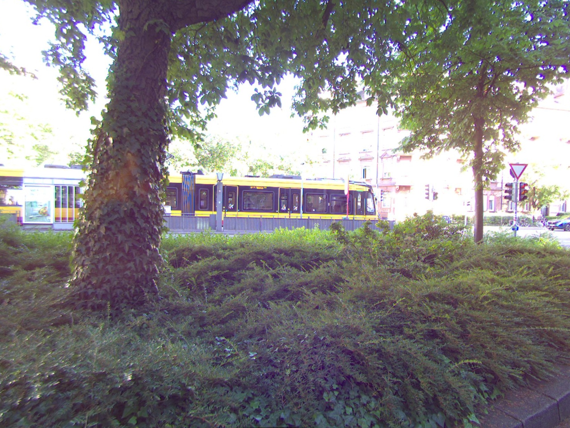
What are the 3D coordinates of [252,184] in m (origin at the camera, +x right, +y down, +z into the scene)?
(-2.07, -1.75, 22.11)

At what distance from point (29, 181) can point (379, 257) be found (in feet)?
61.3

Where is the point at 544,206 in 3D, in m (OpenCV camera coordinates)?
(36.61, -0.98, 50.21)

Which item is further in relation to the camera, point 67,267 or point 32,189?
point 32,189

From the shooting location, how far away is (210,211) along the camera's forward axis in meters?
21.4

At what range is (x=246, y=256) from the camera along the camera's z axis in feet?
16.6

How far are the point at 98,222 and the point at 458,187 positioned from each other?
50.0 m

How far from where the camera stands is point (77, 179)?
11.1 ft

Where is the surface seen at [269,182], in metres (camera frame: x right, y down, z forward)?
(-0.97, -1.93, 22.37)

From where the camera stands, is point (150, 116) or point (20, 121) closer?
point (150, 116)

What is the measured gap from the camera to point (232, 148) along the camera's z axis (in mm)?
34120

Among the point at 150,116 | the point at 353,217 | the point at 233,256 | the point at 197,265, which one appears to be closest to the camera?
the point at 150,116

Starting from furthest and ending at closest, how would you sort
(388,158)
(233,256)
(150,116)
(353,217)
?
(388,158)
(353,217)
(233,256)
(150,116)

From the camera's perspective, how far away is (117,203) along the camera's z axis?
127 inches

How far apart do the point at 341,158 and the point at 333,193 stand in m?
25.5

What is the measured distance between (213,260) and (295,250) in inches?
58.5

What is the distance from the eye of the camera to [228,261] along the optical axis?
5.01 m

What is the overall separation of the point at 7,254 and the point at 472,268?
6519 millimetres

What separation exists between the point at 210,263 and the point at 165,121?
6.08 ft

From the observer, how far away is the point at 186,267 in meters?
4.70

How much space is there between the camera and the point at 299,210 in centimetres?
2072

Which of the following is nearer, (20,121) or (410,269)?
(410,269)

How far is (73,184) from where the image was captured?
3.44m
